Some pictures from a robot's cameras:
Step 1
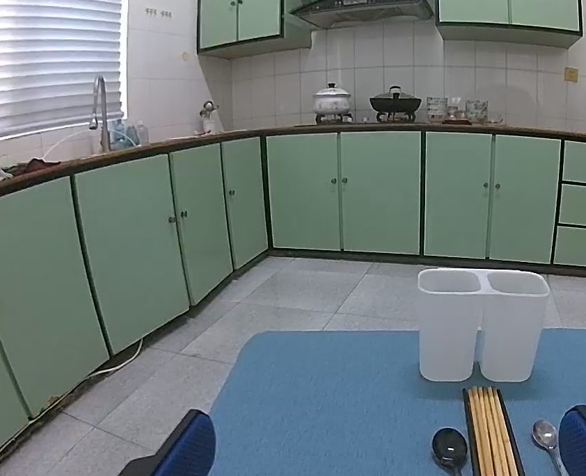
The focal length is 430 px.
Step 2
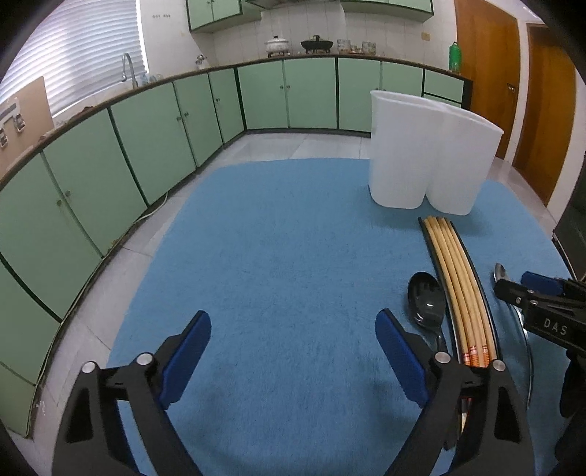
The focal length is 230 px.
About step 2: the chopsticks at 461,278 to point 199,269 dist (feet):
0.8
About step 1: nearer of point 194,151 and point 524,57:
point 194,151
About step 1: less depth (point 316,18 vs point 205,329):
point 205,329
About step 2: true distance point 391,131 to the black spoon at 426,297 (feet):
0.5
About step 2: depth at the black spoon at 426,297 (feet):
0.5
